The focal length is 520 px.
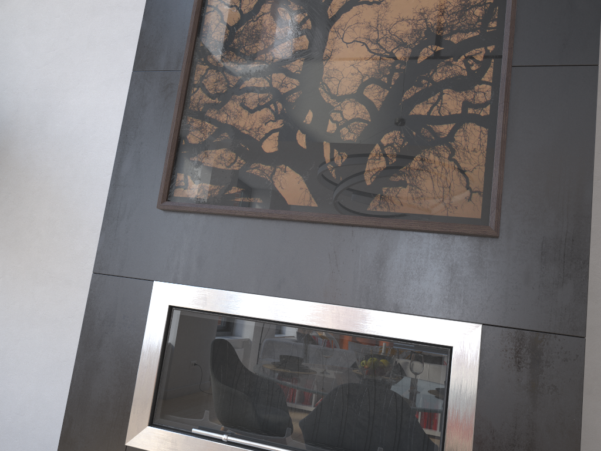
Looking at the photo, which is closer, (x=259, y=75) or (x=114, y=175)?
(x=259, y=75)

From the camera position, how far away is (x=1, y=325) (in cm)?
223

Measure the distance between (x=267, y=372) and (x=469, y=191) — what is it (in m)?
0.78

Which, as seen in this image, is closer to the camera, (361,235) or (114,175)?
(361,235)

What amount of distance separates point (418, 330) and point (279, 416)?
0.47 meters

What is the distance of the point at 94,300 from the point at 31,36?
1.51 m

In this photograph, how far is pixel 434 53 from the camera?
1545mm

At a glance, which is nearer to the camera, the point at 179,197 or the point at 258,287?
the point at 258,287

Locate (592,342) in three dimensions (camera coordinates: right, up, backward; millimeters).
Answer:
(885, -353, -1578)

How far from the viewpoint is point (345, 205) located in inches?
60.4

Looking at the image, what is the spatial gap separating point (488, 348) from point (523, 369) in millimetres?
97

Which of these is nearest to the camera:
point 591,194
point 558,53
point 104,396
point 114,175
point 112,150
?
point 591,194

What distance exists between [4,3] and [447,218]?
2.47 metres

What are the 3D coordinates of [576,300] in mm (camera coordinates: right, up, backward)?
(702, -191, -1326)

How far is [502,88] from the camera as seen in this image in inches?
57.4

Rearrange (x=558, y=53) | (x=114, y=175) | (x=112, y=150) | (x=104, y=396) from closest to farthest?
(x=558, y=53) → (x=104, y=396) → (x=114, y=175) → (x=112, y=150)

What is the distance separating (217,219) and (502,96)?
922mm

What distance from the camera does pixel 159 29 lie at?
188 cm

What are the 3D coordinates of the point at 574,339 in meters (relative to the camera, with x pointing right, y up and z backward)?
(0.69, -0.29, -1.31)

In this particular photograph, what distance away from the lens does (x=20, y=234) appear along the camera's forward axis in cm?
229

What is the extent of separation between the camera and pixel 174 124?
175 centimetres

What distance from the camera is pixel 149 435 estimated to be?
5.21 feet

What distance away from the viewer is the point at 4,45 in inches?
100
